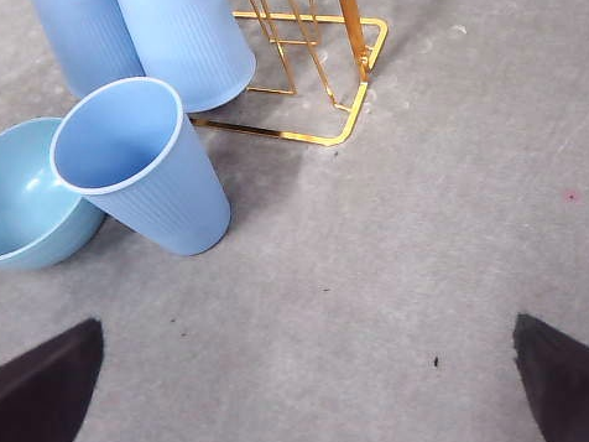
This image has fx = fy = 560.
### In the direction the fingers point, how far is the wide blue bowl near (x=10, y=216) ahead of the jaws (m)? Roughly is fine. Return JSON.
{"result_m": 0.29}

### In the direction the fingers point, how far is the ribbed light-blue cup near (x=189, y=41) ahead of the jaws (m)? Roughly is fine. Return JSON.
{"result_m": 0.28}

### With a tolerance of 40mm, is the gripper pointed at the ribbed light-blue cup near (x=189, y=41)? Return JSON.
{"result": false}

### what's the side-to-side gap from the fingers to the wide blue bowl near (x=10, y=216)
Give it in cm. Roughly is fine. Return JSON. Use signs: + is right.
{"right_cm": -23}

